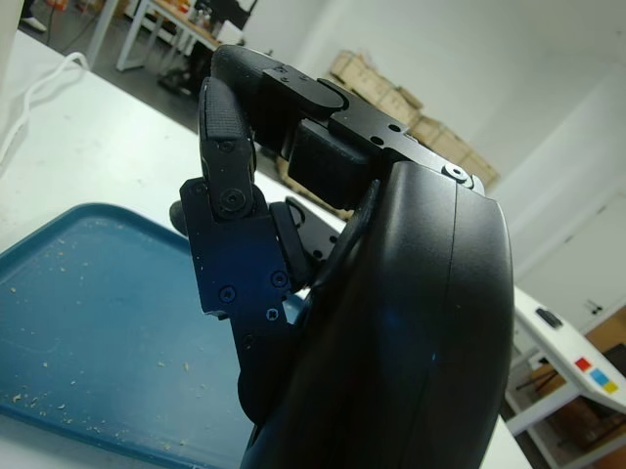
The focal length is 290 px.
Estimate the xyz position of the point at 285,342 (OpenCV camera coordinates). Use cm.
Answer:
(-0.5, 2.7, 7.2)

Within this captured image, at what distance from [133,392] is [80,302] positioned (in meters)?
0.066

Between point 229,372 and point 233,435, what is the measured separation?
39mm

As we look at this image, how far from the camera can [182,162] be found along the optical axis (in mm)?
423

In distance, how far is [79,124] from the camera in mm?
342

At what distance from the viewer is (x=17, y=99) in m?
0.306

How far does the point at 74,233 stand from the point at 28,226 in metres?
0.030

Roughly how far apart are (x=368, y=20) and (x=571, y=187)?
9.017ft

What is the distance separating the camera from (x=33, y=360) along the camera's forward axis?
145 mm

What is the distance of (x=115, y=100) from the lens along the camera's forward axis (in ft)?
1.469

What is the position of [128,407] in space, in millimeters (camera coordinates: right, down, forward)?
(-93, 93, 154)

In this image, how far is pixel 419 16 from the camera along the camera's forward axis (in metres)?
3.050

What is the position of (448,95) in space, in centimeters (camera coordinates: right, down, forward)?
(163.7, -154.9, 334.5)

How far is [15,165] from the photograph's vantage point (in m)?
0.239

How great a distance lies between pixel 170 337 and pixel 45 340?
6.6 cm

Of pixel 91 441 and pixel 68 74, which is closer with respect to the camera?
pixel 91 441

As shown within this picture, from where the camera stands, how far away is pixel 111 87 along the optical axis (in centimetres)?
47.3

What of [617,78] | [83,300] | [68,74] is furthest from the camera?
[617,78]

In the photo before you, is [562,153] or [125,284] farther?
[562,153]

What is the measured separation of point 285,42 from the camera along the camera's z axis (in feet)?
10.878

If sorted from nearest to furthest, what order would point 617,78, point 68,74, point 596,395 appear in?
point 68,74 → point 596,395 → point 617,78

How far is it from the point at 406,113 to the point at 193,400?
11.910 ft
